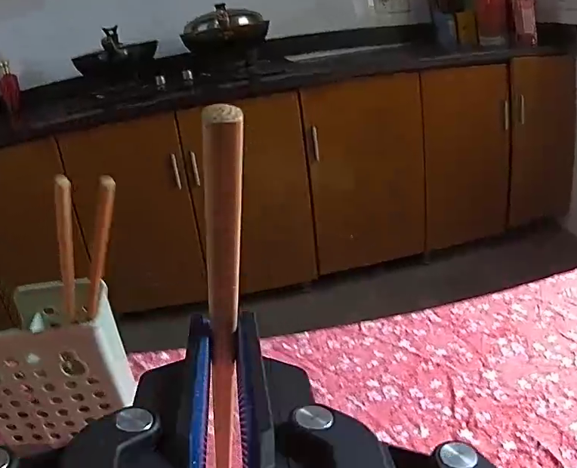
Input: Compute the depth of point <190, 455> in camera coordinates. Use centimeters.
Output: about 7 cm
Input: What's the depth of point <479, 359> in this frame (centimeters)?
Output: about 42 cm
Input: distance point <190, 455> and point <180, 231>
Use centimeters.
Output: about 146 cm
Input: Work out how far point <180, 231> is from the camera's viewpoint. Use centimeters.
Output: about 150 cm
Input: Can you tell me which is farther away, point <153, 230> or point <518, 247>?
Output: point <518, 247>
